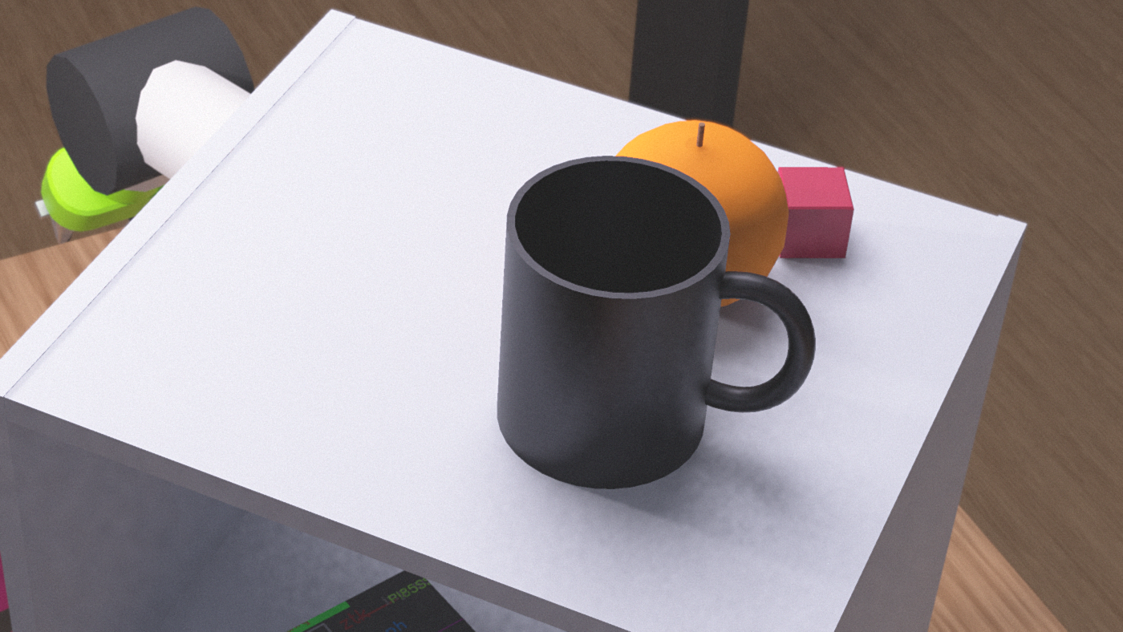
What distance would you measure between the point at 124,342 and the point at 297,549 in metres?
0.251

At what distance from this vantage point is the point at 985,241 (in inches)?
39.04

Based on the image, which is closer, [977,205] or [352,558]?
[352,558]

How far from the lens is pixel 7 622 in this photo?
166.4 centimetres

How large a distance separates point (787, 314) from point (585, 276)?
9.6cm

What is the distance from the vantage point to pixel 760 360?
36.56 inches

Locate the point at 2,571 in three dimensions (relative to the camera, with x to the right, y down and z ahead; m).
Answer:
(-0.389, 0.178, 1.630)

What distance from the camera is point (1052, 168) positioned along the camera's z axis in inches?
139.97

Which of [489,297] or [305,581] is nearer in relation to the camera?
[489,297]

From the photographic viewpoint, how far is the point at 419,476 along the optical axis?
87.0 centimetres

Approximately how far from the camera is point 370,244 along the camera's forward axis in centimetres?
96.8

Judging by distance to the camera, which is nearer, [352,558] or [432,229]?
[432,229]

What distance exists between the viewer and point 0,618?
5.437 feet

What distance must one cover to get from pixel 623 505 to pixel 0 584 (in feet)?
2.897

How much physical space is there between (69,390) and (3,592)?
793 millimetres

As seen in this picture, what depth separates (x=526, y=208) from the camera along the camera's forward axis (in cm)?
85.5

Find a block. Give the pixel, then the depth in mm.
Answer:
(816, 212), 960 mm

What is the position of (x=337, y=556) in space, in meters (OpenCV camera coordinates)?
(-0.109, 0.117, 1.138)
